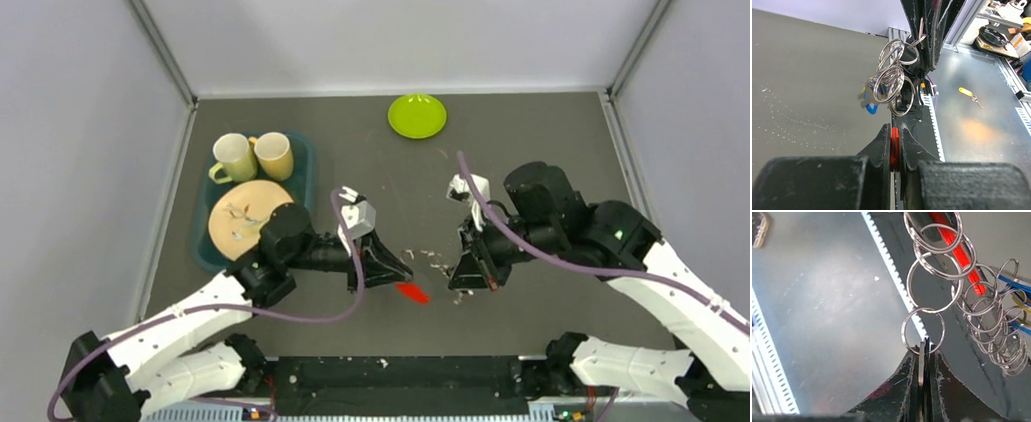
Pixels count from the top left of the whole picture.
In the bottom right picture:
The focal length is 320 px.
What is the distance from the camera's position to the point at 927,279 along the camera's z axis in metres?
0.454

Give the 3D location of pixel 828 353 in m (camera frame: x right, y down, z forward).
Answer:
(-0.113, 0.066, 0.598)

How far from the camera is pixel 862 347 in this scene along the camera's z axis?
0.547 metres

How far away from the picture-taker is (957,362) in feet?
1.432

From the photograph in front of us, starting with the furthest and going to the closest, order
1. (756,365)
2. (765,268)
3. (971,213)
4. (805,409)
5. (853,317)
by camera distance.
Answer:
(756,365)
(765,268)
(805,409)
(853,317)
(971,213)

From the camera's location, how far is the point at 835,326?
22.87 inches

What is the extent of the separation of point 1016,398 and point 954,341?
0.368ft

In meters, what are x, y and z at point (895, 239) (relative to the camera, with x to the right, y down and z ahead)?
(0.006, -0.118, 0.485)

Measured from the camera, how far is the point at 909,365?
12.1 cm

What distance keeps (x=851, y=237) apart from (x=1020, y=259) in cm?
29.0

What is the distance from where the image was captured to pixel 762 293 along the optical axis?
0.710 meters

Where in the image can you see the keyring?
(923,331)

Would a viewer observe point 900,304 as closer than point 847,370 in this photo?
Yes

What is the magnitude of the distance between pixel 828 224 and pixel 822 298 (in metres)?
0.133

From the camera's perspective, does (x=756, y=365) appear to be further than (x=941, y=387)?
Yes

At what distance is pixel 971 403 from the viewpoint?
84 mm

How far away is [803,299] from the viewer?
0.629 m

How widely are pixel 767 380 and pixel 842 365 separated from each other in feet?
0.778
